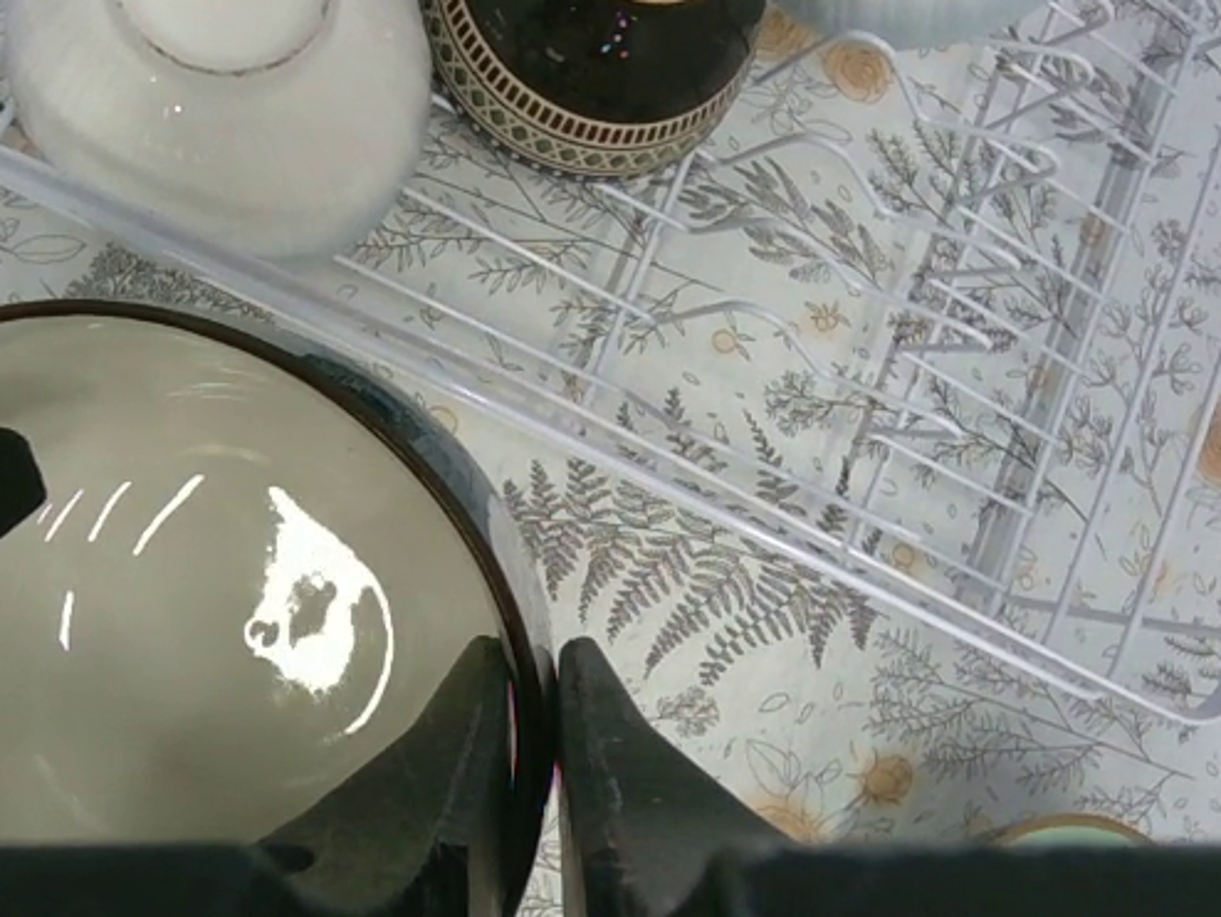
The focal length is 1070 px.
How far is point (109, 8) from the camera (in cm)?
25.4
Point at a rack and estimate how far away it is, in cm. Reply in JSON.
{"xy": [940, 275], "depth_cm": 41.1}
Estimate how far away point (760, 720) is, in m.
0.386
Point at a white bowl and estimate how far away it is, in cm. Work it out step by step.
Position in the image: (211, 40)
Opposite edges: (13, 91), (428, 91)
Apparent span = 428 - 13 = 415 px
Actual span ≈ 10.8 cm
Distance from the camera = focal length · actual span / apparent span = 1070 · 10.8 / 415 = 27.8 cm
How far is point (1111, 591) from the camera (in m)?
0.428
